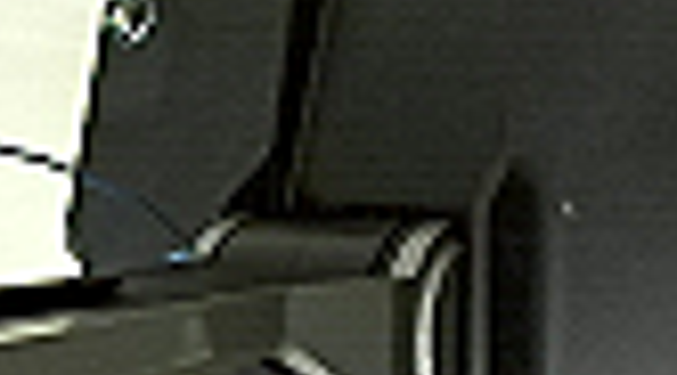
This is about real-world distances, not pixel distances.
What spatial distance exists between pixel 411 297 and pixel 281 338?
8.7 centimetres

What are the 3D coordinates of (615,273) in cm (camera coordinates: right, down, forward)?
(16.3, 5.1, 42.1)

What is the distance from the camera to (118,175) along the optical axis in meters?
0.673

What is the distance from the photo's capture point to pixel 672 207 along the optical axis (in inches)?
16.15

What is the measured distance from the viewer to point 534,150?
1.482 feet

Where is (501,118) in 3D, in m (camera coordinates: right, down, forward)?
(0.113, -0.048, 0.500)

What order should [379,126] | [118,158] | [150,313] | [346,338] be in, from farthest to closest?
[118,158] > [379,126] > [346,338] > [150,313]

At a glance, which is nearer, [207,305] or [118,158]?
[207,305]

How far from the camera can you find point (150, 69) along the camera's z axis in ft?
2.208

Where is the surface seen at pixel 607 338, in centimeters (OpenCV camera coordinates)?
(15.6, 8.8, 41.8)

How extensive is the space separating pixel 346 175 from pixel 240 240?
0.136 metres

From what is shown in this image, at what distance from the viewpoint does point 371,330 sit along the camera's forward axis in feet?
1.237

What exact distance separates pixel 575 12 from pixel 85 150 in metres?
0.459

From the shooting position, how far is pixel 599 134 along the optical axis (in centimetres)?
43.4

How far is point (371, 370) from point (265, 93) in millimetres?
285

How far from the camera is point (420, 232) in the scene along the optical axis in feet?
1.405

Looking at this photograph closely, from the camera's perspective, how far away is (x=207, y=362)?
30.9 centimetres

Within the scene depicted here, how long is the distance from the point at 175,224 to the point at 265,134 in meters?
0.107

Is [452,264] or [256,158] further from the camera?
[256,158]

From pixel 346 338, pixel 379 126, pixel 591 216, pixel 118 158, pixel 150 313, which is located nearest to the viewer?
pixel 150 313

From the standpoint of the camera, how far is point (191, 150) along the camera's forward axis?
0.630m

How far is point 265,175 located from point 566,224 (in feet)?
0.806

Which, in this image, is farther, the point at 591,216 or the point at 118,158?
the point at 118,158
